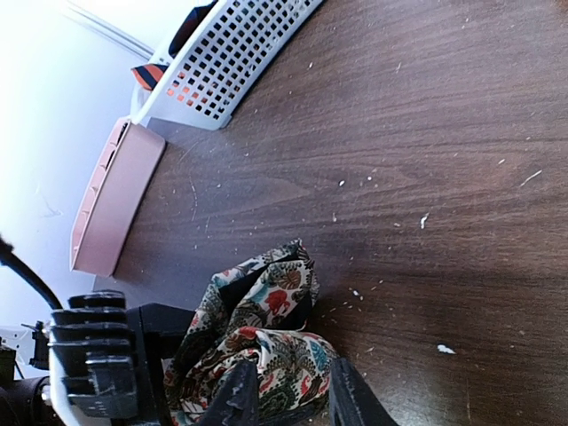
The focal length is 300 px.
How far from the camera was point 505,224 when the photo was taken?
0.121 metres

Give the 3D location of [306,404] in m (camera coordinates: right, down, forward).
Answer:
(0.009, 0.097, 0.131)

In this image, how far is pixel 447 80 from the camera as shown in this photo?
168 mm

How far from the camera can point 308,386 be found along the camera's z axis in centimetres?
12.8

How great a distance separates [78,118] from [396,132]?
30.78 inches

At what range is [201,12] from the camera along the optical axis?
10.50 inches

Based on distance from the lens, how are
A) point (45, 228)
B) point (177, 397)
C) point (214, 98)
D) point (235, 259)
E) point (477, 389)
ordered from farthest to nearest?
point (45, 228) → point (214, 98) → point (235, 259) → point (177, 397) → point (477, 389)

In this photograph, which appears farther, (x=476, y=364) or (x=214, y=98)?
(x=214, y=98)

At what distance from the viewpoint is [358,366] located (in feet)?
0.487

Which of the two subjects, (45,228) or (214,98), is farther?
(45,228)

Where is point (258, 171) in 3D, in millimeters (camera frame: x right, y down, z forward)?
(-27, -36, 276)

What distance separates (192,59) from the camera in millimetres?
271

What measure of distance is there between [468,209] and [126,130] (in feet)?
1.616

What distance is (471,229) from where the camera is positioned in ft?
0.436

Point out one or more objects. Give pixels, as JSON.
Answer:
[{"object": "tan tie", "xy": [266, 333]}]

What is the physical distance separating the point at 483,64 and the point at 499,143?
0.205 feet

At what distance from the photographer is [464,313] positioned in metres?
0.121

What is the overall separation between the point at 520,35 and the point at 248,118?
27.6cm
